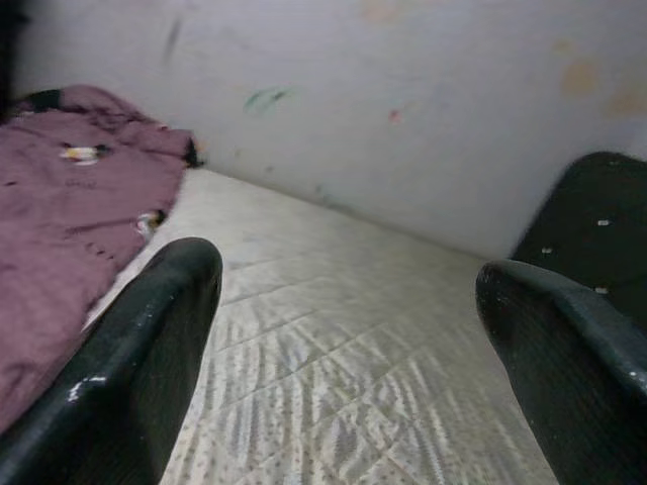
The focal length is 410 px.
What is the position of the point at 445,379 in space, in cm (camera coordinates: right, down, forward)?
(23.9, 28.1, 82.4)

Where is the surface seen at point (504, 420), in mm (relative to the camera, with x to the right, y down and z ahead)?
(339, 344, 775)

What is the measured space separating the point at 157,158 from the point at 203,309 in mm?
1190

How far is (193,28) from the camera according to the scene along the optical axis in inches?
47.28

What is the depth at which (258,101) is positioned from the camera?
1311 millimetres

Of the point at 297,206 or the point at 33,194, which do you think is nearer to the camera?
the point at 33,194

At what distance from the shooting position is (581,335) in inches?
2.60

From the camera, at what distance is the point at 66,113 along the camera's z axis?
1.140m

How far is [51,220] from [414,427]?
0.735 metres

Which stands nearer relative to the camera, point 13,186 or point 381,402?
point 381,402

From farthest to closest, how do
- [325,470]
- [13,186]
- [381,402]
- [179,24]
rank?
[179,24] > [13,186] > [381,402] > [325,470]

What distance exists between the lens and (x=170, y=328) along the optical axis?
2.76 inches

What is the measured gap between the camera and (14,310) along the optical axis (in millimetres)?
548

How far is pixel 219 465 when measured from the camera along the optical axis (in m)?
0.491

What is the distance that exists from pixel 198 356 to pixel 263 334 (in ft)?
2.171

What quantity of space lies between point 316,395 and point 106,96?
1.083 meters

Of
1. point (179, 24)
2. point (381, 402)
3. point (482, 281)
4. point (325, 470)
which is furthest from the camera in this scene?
point (179, 24)

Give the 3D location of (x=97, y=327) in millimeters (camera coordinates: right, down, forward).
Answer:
(-36, 14, 65)

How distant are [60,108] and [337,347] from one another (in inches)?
40.33

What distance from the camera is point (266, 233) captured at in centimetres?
109.7

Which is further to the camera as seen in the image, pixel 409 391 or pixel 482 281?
pixel 409 391

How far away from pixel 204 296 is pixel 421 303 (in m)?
1.044

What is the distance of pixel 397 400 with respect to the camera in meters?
0.711
